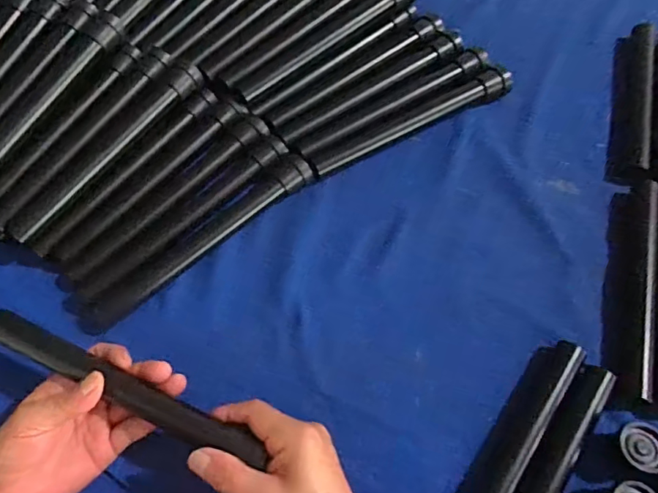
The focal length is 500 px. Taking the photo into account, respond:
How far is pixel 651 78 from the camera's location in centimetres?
56.9

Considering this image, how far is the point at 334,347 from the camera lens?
1.489 ft

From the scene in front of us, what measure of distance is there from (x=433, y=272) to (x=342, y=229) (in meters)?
0.098

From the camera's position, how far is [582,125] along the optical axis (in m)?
0.561

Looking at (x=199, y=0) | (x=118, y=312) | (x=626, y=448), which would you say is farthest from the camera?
(x=199, y=0)

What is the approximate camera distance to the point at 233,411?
1.225 feet

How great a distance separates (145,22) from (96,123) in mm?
147

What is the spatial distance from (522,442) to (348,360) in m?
0.152

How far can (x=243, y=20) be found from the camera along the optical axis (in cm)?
56.8

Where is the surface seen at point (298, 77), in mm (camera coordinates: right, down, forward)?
(-35, -187, 549)

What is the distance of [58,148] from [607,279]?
543 millimetres

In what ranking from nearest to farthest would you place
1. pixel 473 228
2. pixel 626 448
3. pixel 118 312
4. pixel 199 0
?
pixel 626 448 → pixel 118 312 → pixel 473 228 → pixel 199 0

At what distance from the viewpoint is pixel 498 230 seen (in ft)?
1.675

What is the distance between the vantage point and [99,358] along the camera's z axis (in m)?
0.390

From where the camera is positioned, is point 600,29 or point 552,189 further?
point 600,29

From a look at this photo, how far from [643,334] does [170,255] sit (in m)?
0.429

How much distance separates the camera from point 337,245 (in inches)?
19.44

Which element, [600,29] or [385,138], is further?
[600,29]

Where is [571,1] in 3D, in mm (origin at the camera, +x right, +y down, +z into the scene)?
(303, -307, 648)

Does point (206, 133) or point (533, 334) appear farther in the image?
point (206, 133)

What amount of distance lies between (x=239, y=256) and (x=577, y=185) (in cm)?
35.0

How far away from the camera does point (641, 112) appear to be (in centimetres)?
55.3

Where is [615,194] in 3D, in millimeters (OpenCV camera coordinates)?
(284, -51, 518)
